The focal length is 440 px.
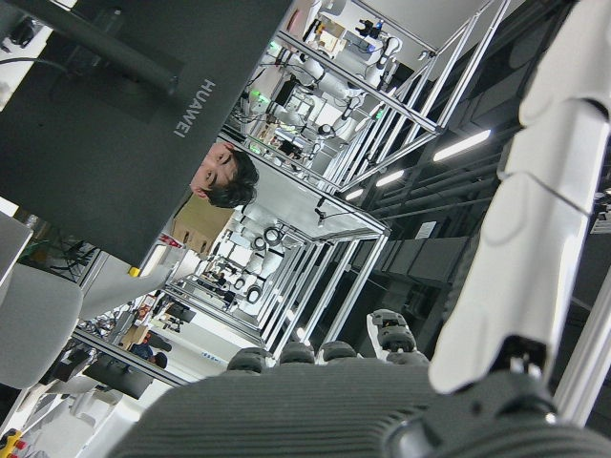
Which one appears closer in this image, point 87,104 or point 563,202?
point 563,202

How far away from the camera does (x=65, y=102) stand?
2.353 feet

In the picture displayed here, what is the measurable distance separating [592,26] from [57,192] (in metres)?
0.740

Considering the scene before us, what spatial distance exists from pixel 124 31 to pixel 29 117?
8.28 inches

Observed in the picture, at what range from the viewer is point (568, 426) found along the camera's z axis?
0.269 ft

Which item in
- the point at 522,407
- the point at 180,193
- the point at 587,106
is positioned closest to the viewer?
the point at 522,407

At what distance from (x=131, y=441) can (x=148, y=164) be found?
0.658m

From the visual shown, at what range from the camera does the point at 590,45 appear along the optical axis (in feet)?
0.438

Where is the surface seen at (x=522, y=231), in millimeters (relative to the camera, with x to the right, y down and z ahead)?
(47, 0, 97)

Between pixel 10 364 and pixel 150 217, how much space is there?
54.51 inches

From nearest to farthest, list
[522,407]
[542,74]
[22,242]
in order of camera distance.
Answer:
[522,407] → [542,74] → [22,242]

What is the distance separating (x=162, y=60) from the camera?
0.733 metres

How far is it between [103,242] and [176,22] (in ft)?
1.270

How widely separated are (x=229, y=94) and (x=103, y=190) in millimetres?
254

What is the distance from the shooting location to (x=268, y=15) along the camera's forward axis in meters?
0.756

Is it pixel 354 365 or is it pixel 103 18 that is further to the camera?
pixel 103 18

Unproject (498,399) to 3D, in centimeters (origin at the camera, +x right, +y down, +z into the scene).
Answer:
(3.7, 3.2, 8.5)

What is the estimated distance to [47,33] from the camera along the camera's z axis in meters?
0.875

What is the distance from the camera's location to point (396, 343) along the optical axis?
0.674ft

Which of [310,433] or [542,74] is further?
[542,74]

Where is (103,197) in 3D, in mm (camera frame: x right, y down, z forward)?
(-321, -54, 698)

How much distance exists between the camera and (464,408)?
0.089 metres

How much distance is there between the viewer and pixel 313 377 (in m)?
0.111
